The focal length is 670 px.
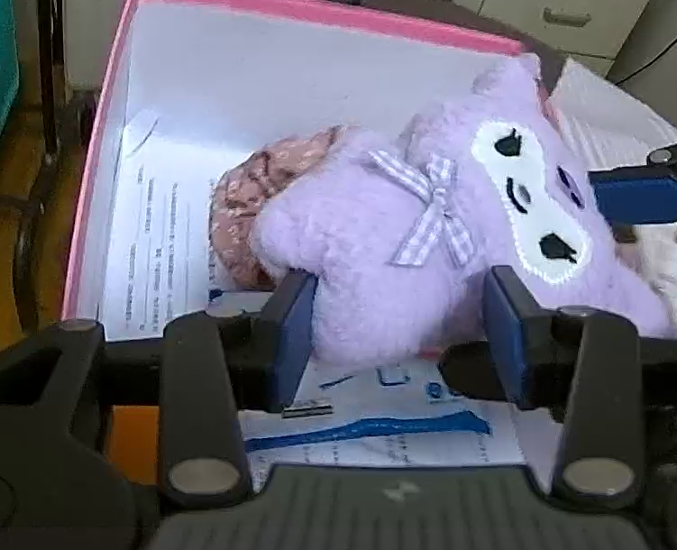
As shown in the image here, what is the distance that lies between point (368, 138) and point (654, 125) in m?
0.491

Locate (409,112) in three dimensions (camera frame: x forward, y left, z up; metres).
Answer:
(0.363, -0.039, 0.090)

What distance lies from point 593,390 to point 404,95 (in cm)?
29.3

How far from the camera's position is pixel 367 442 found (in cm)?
30.3

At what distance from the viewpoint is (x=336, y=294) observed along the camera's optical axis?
0.489 ft

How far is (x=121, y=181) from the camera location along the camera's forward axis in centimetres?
34.4

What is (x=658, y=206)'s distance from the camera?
0.605 ft

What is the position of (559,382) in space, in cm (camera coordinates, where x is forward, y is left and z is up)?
(10.7, -3.6, -1.9)

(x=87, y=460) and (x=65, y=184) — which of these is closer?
(x=87, y=460)

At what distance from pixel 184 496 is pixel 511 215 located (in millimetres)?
120

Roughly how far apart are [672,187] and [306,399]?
0.170 metres

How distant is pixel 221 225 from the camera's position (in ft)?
1.097

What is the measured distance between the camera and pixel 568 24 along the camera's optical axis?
1.135 m

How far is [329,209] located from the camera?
156 mm

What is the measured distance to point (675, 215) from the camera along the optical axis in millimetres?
183

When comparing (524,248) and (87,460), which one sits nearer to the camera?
(87,460)

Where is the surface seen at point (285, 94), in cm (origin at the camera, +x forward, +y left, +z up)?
(34.5, 2.9, 9.4)

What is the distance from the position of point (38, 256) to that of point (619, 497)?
1091mm

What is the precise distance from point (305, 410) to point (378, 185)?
0.148 meters

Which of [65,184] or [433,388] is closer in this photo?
[433,388]

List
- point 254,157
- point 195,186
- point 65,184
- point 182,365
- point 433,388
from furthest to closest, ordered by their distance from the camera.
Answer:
point 65,184
point 195,186
point 254,157
point 433,388
point 182,365

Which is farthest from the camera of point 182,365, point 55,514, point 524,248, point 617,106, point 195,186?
point 617,106

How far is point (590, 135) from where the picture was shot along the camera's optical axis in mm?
487
